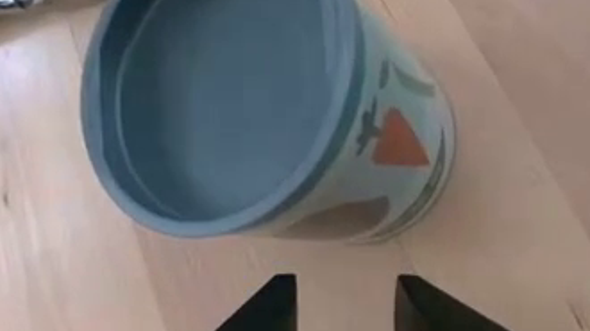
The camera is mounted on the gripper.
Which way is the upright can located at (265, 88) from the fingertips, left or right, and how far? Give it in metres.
left 0.017 m
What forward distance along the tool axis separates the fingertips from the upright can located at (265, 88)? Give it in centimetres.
1.8 cm
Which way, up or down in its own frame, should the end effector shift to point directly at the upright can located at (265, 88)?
up
